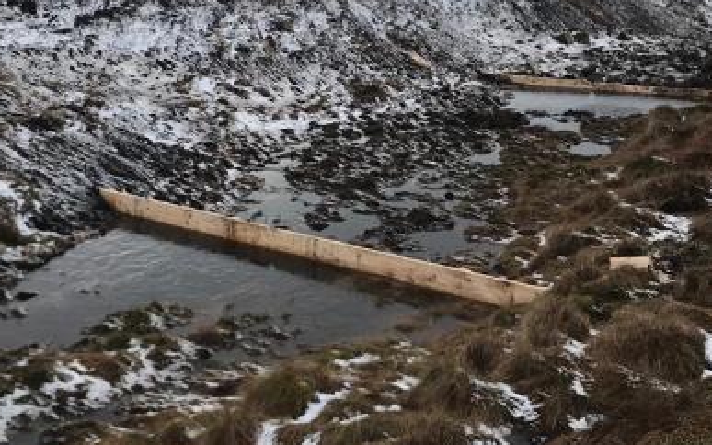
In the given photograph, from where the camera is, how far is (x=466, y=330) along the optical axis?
1581 centimetres

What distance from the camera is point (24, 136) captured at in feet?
76.3

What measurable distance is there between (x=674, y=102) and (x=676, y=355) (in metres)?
26.5

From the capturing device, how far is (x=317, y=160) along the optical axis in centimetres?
2663

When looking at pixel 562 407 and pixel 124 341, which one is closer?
pixel 562 407

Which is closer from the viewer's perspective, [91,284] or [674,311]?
[674,311]

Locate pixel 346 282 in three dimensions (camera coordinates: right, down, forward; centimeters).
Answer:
(-23, 131, 1843)

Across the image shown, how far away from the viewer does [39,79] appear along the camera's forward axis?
1108 inches

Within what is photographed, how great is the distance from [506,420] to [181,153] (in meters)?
16.6

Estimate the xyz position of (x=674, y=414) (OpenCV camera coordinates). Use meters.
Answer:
(3.84, 2.35, 10.69)

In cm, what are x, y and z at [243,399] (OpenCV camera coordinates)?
(-170, 267, 1247)

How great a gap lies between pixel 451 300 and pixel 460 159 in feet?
35.9

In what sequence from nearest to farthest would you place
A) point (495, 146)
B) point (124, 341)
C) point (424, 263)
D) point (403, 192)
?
point (124, 341) < point (424, 263) < point (403, 192) < point (495, 146)

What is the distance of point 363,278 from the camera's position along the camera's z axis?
61.0ft

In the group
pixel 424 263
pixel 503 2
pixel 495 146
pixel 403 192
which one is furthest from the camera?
pixel 503 2

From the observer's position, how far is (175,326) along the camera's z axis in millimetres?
16039

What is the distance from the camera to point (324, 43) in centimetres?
3694

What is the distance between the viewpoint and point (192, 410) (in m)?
12.9

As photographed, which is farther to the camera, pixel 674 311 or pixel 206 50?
pixel 206 50

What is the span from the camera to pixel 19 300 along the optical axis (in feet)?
54.6

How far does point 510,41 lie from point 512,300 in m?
30.2

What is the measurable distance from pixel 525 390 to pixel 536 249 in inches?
336

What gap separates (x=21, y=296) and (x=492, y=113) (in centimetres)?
2103
